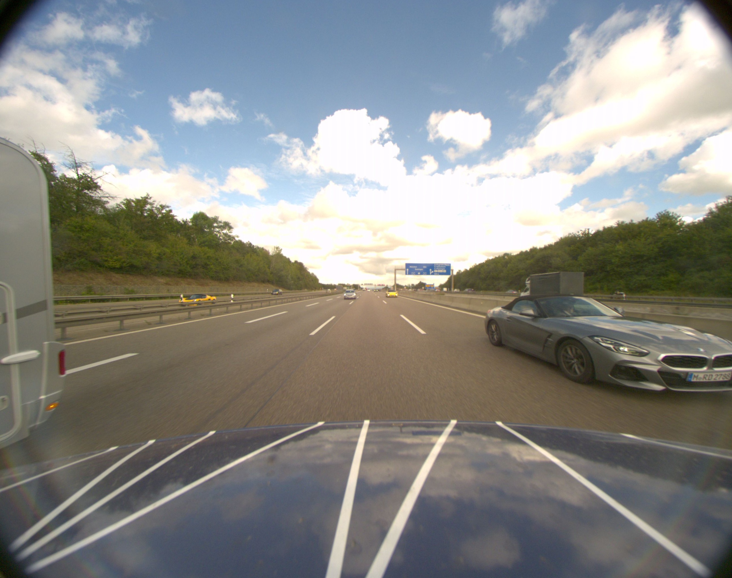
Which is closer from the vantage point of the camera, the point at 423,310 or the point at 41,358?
the point at 41,358

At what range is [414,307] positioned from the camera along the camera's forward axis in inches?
893

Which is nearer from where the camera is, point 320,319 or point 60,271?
point 60,271

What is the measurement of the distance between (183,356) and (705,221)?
74.3 metres

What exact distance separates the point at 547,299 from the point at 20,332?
112 feet

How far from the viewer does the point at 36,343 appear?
2.15m

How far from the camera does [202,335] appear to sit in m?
9.82

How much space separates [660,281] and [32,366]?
69528mm

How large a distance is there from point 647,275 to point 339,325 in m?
63.0

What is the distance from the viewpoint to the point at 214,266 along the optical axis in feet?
164

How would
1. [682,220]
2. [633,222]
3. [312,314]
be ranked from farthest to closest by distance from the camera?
[633,222] > [682,220] > [312,314]

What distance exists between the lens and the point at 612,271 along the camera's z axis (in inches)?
2086

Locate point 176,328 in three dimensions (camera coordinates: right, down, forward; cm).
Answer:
(-883, 169, 1186)

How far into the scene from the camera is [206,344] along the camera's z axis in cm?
814

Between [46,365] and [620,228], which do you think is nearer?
[46,365]

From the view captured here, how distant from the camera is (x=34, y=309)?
6.98 feet

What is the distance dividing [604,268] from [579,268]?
730 centimetres

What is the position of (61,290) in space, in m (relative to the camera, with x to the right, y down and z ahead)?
(-2.77, -0.01, 2.33)

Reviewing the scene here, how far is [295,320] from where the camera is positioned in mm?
13748

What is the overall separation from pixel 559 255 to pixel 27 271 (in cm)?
8987

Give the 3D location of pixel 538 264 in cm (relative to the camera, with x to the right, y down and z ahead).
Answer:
(5051, -802, 7583)

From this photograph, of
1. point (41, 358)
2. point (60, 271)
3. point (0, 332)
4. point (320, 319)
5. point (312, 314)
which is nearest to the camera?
point (0, 332)

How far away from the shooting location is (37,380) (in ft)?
7.00
